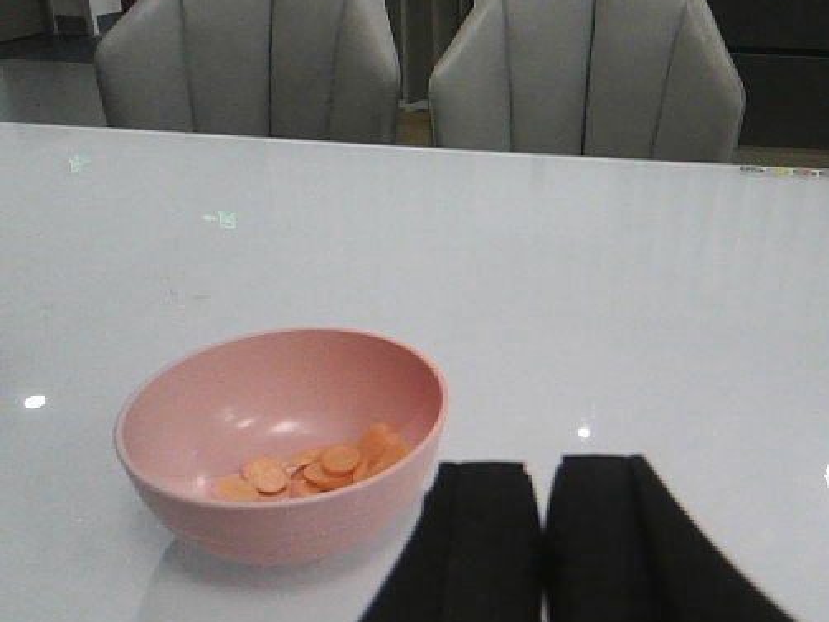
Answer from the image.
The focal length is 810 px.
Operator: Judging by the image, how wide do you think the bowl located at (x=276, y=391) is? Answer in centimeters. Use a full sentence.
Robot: The true width of the bowl located at (x=276, y=391) is 13 cm.
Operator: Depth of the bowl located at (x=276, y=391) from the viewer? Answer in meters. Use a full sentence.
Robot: The bowl located at (x=276, y=391) has a depth from the camera of 0.41 m.
